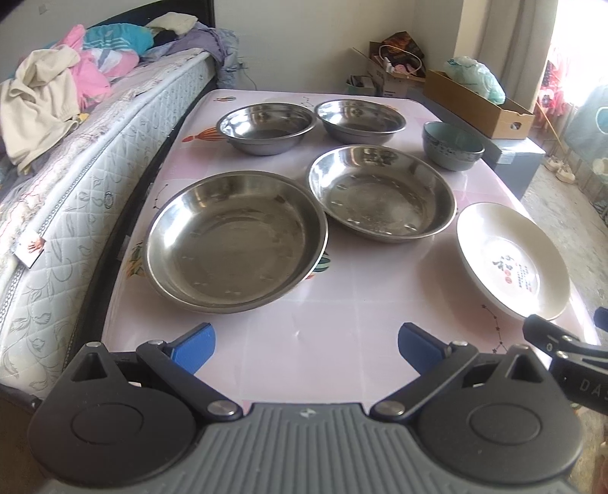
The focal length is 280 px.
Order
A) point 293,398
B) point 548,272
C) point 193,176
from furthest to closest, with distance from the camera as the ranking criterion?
point 193,176
point 548,272
point 293,398

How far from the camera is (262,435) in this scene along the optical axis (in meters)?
0.051

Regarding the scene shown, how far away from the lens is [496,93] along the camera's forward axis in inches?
30.26

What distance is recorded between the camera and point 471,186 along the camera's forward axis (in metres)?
0.412

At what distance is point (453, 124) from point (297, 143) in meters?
0.772

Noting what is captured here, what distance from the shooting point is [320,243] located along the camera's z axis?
27.4 centimetres

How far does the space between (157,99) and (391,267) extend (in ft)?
3.216

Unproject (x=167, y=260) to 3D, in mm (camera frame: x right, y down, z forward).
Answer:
(-151, 1, 282)

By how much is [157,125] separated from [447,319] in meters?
1.031

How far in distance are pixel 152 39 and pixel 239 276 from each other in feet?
5.610

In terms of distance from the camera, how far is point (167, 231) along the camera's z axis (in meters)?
0.300

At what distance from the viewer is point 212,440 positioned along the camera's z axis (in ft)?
0.158

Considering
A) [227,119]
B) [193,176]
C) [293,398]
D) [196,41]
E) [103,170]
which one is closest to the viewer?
[293,398]

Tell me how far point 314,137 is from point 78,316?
2.012ft

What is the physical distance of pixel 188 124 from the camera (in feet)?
1.721

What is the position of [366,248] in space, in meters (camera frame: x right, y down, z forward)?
(0.068, -0.012, 0.316)

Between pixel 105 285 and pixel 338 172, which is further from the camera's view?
pixel 105 285

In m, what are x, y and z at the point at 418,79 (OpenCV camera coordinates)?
(0.658, -1.049, 1.320)

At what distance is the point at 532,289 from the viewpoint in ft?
0.885

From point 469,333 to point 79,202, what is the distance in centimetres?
73.2

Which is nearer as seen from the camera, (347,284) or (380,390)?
(380,390)

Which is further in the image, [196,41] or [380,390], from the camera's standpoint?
[196,41]

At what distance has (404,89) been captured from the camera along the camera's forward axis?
4.655 feet
